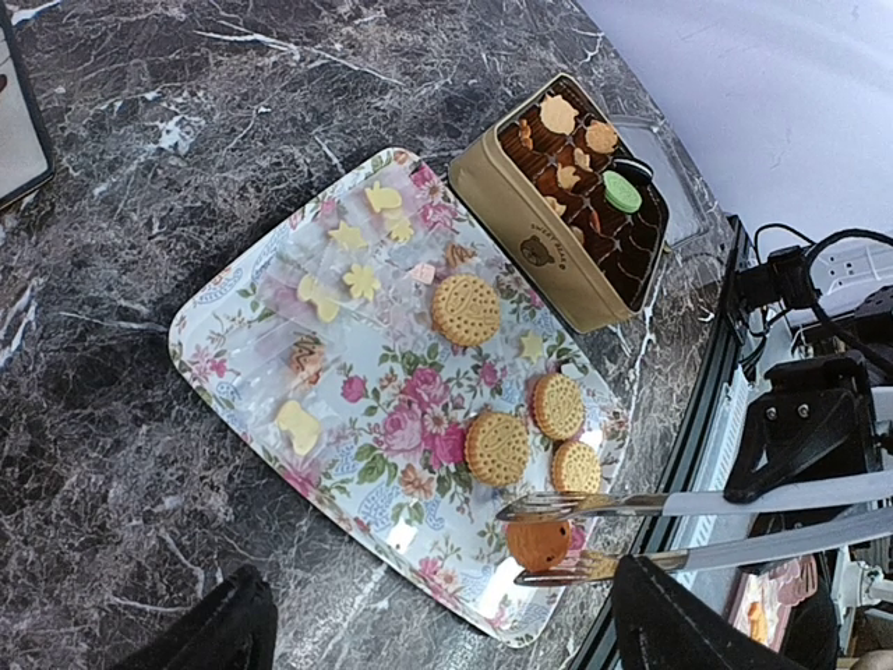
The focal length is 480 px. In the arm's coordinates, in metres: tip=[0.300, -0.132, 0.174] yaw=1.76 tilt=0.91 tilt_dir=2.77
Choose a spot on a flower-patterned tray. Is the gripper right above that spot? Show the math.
Flower-patterned tray: at (253, 335)
Going straight down, the gripper lands at: (267, 529)
Error right in the image ≈ -0.014 m
Error up in the image ≈ 0.099 m
Image right, in the arm's axes = (cos(yaw), sin(yaw)) = (cos(1.76), sin(1.76)) = (-0.188, 0.982)
Image up, in the arm's axes = (-sin(yaw), cos(yaw)) = (-0.982, -0.188)
Move = error right * image right + error up * image up = -0.014 * (-0.188, 0.982) + 0.099 * (-0.982, -0.188) = (-0.095, -0.032) m
Goal = tip + move = (0.300, -0.132) + (-0.095, -0.032) = (0.205, -0.164) m
Length of the move = sqrt((-0.095)^2 + (-0.032)^2) = 0.100 m
Lined up (within 0.02 m)? 0.100 >= 0.02, so no
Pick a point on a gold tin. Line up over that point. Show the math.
Gold tin: at (558, 236)
Going straight down, the gripper lands at: (267, 529)
Error right in the image ≈ 0.176 m
Error up in the image ≈ 0.192 m
Image right, in the arm's axes = (cos(yaw), sin(yaw)) = (cos(1.76), sin(1.76)) = (-0.188, 0.982)
Image up, in the arm's axes = (-sin(yaw), cos(yaw)) = (-0.982, -0.188)
Move = error right * image right + error up * image up = 0.176 * (-0.188, 0.982) + 0.192 * (-0.982, -0.188) = (-0.222, 0.137) m
Goal = tip + move = (0.300, -0.132) + (-0.222, 0.137) = (0.078, 0.005) m
Length of the move = sqrt((-0.222)^2 + 0.137^2) = 0.261 m
Lined up to begin with (within 0.02 m)? 0.261 >= 0.02, so no
